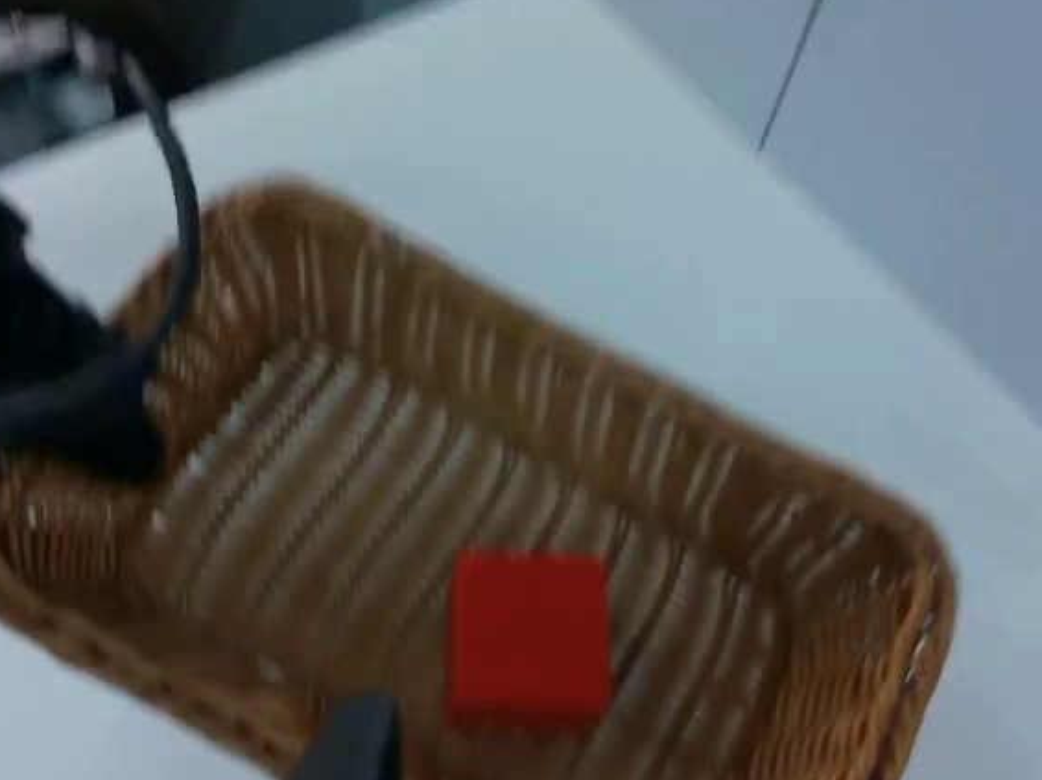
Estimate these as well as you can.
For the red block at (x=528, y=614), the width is 6.7 centimeters.
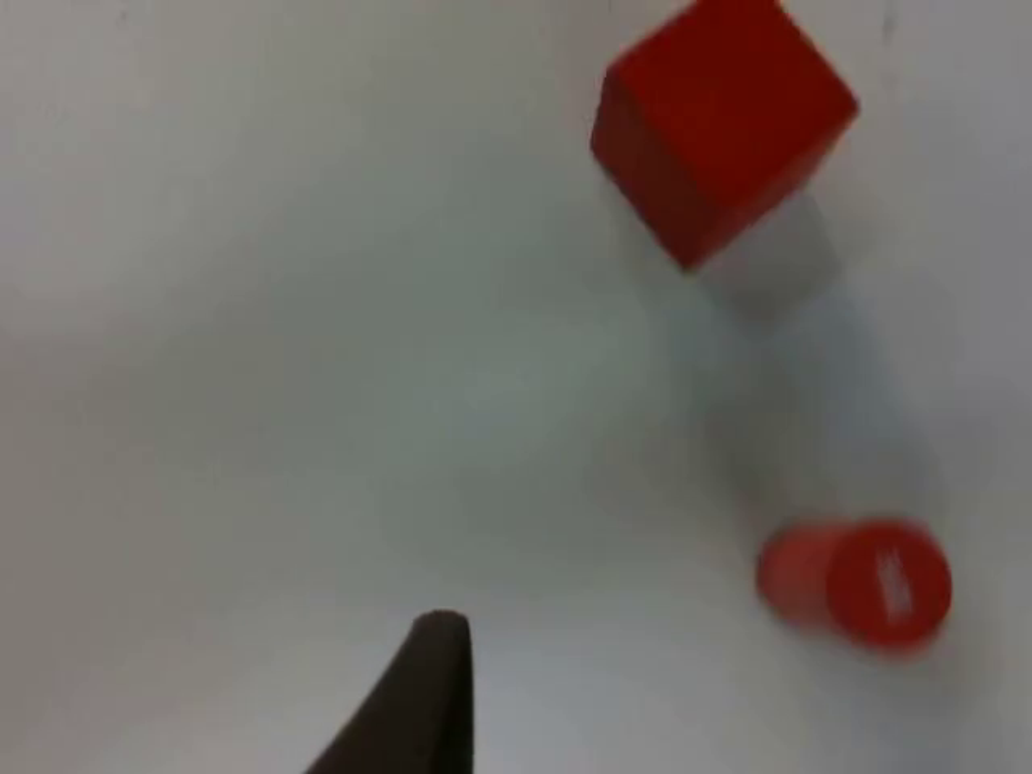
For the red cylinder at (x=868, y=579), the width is 2.6 centimeters.
